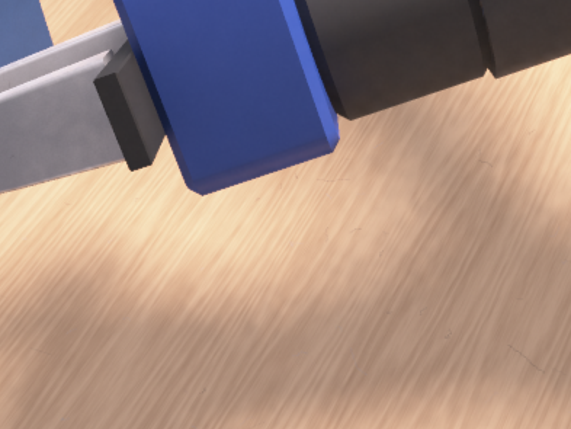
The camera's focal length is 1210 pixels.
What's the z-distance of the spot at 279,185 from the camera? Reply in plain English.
From the lens, the spot at 279,185 is about 458 millimeters away.
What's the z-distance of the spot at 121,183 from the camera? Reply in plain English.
From the lens, the spot at 121,183 is about 469 millimeters away.
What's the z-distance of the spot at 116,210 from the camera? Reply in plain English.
From the lens, the spot at 116,210 is about 459 millimeters away.
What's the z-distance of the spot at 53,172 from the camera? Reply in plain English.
From the lens, the spot at 53,172 is about 303 millimeters away.
